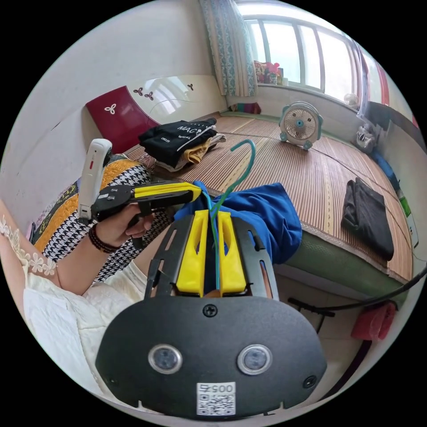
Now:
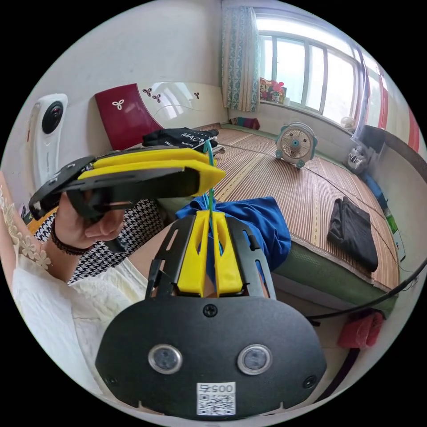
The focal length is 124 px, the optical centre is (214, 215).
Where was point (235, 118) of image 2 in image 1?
[234, 105]
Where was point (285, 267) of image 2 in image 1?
[296, 258]
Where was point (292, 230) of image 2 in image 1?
[303, 217]
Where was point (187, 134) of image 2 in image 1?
[183, 127]
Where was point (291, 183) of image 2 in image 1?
[299, 166]
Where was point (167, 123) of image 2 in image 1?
[165, 119]
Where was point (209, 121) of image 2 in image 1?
[208, 111]
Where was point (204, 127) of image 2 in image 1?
[203, 117]
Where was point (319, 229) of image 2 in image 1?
[332, 215]
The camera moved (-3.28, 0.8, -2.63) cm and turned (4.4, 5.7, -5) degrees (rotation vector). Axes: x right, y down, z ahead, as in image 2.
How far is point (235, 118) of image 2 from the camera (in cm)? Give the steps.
In image 1: (234, 105)
Lens distortion: too large to triangulate
Depth by eye ≈ 174.3 cm
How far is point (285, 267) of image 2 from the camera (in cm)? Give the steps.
In image 1: (296, 258)
Lens distortion: too large to triangulate
Depth by eye ≈ 43.4 cm
